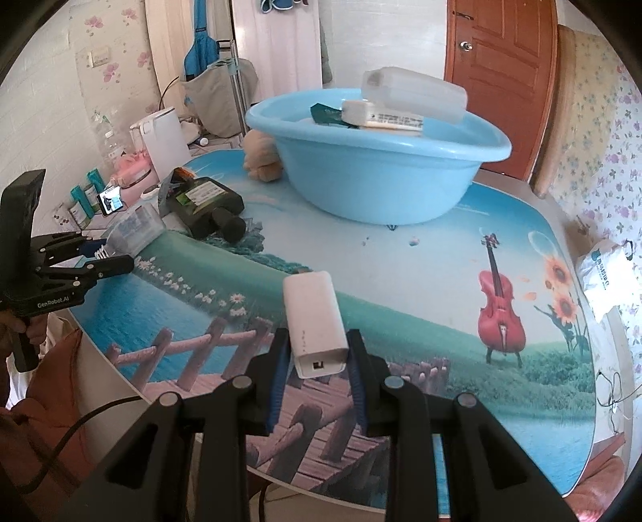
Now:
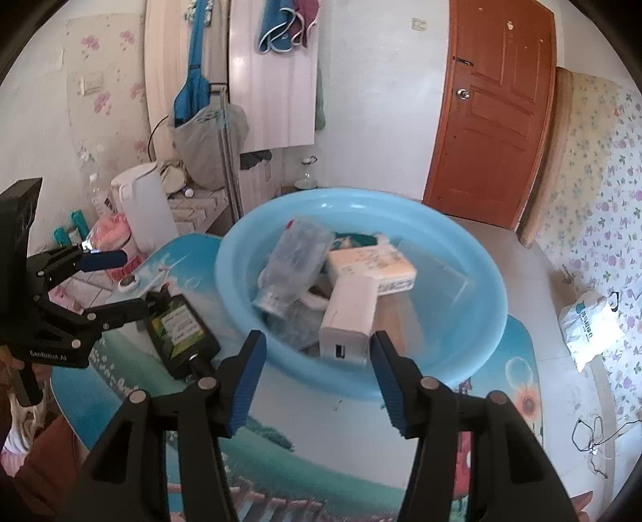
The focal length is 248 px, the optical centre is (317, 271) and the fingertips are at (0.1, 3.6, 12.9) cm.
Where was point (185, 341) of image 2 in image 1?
[209, 200]
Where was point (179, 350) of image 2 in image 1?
[202, 206]
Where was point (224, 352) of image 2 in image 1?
[248, 212]
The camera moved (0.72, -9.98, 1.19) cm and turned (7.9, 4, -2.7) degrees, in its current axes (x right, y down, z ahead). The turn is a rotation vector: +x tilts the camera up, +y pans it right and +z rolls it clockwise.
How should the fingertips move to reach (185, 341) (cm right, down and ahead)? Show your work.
Match in image 1: (209, 200)
Lens distortion: too large to triangulate
Depth ≈ 18.6 cm
Right of the camera ≈ -11.4 cm
Down from the camera ≈ 6.0 cm
Offset = (right, down, depth) - fingertips = (-11.4, 6.0, 18.6) - (0.1, 3.6, 12.9) = (-11.5, 2.4, 5.7) cm
Between the fingers? no
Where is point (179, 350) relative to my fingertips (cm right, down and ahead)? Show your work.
Match in image 1: (202, 206)
Lens distortion: too large to triangulate
Depth ≈ 17.8 cm
Right of the camera ≈ -11.6 cm
Down from the camera ≈ 6.6 cm
Offset = (right, down, depth) - fingertips = (-11.6, 6.6, 17.8) - (0.1, 3.6, 12.9) = (-11.7, 3.0, 4.9) cm
Between the fingers? no
